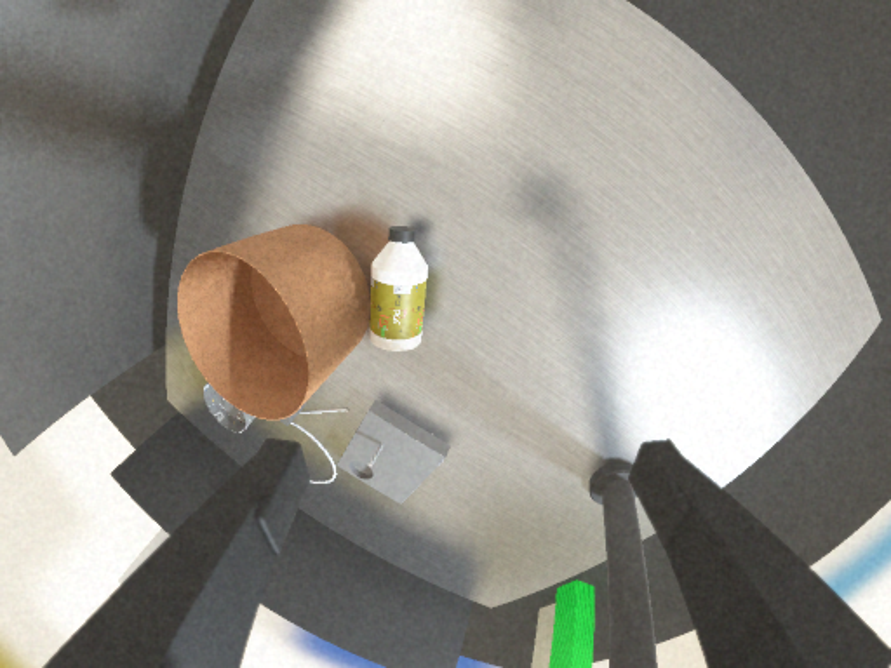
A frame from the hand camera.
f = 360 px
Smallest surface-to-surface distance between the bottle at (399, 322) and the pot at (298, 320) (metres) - 0.017 metres
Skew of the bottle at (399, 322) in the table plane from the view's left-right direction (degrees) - 84°
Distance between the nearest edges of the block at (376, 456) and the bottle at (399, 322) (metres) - 0.134 metres
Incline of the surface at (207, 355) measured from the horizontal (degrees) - 90°
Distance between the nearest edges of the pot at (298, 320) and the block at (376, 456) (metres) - 0.084 metres
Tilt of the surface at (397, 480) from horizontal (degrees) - 0°
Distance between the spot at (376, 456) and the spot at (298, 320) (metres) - 0.278 metres
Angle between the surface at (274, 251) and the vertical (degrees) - 0°
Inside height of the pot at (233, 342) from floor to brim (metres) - 0.148 metres
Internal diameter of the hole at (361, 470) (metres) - 0.046 metres
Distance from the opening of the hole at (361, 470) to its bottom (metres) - 0.013 metres
